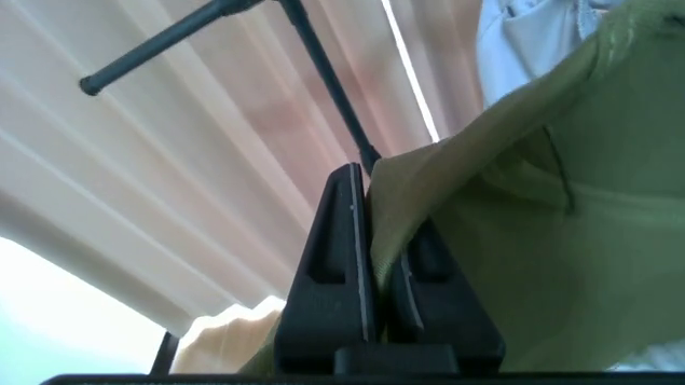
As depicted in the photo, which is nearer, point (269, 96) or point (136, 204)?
point (269, 96)

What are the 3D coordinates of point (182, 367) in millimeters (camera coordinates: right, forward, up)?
(-673, 1460, -738)

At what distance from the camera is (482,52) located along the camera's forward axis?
64.9cm

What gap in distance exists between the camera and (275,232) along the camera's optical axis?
3.587ft

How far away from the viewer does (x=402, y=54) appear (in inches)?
27.39

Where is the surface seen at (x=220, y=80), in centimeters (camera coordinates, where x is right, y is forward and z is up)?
(-25.2, 72.2, 23.2)

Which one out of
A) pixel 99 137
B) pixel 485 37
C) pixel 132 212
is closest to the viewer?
pixel 485 37

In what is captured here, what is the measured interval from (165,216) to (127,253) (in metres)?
0.305

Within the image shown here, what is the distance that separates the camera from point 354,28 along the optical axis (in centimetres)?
65.1

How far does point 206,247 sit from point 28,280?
0.628 m

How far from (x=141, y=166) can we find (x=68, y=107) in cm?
19.8

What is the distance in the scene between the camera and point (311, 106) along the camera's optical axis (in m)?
0.762

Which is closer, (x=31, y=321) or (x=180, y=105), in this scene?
(x=180, y=105)

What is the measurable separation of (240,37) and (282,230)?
594 mm

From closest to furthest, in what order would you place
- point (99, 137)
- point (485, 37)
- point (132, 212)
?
point (485, 37) → point (99, 137) → point (132, 212)

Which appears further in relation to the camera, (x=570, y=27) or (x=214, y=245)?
(x=214, y=245)

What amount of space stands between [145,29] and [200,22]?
0.267 m

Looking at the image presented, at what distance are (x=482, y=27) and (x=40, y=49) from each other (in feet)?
2.763

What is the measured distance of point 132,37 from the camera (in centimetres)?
64.5

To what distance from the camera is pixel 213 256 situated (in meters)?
1.187

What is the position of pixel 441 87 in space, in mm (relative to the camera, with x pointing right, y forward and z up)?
(213, 752, 225)

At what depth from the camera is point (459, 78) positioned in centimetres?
73.9

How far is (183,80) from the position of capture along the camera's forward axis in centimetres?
71.9
